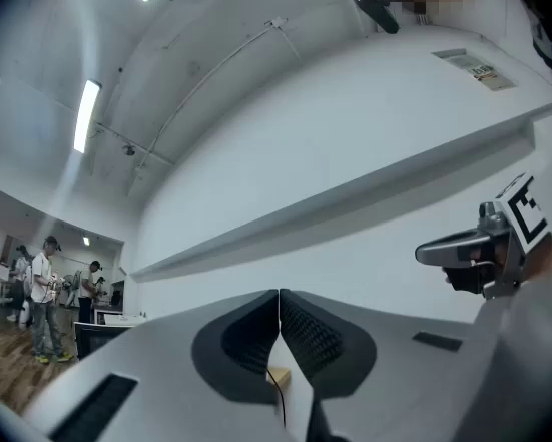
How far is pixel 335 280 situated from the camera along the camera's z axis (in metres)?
0.596

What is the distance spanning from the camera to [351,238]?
2.007 ft

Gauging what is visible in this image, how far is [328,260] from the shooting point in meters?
0.638

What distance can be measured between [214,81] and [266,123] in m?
1.047

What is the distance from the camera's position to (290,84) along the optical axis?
3.323 feet

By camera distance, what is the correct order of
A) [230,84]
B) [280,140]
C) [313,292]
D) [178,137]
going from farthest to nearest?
[178,137], [230,84], [280,140], [313,292]

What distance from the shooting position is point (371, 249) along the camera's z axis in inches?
21.82

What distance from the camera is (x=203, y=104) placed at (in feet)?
4.652

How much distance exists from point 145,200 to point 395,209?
3946mm

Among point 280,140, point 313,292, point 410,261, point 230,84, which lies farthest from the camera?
point 230,84

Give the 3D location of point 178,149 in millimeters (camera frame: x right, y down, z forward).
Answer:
(-1437, -1046, 1874)

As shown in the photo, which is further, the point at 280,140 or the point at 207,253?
the point at 207,253

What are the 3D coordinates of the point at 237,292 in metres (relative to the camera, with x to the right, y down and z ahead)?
(-0.226, 0.427, 0.844)

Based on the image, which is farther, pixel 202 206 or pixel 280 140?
pixel 202 206

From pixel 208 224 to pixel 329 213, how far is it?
73.1 centimetres

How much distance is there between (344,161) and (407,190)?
1.025ft

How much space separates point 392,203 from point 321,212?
1.064ft

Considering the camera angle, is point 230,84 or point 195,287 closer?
point 195,287

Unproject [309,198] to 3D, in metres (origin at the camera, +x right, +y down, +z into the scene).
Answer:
(0.136, -0.091, 0.610)

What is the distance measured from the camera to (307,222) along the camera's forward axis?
748mm

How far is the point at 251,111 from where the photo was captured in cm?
117.4

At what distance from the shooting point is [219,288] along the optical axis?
93.2 centimetres

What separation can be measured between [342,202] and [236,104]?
168.4 cm
